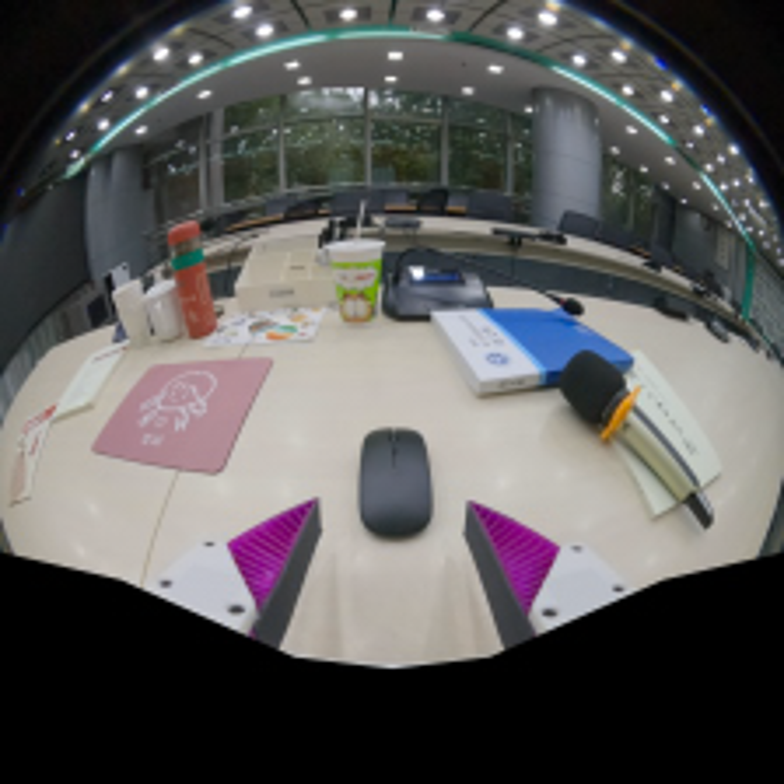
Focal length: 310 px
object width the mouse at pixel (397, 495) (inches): 2.0
